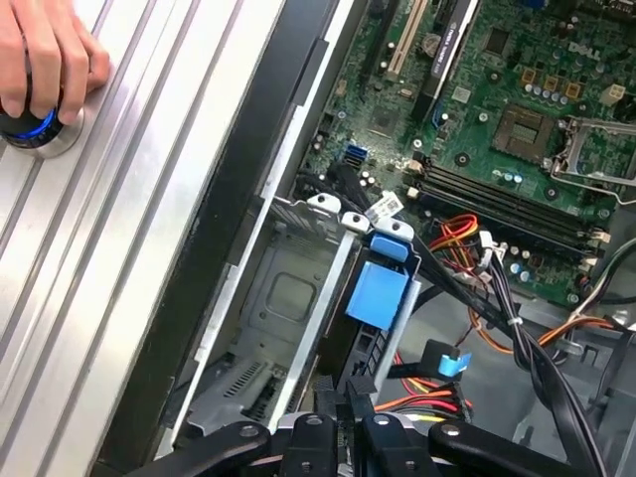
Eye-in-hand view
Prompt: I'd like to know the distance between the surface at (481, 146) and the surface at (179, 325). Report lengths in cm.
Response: 27.0 centimetres

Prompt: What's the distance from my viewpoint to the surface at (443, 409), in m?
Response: 0.182 metres

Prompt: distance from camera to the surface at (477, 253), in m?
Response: 0.265 metres

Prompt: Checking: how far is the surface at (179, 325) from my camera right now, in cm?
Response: 16.5 centimetres

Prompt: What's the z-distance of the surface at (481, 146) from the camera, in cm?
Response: 31.8 centimetres

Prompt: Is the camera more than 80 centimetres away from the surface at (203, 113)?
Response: no

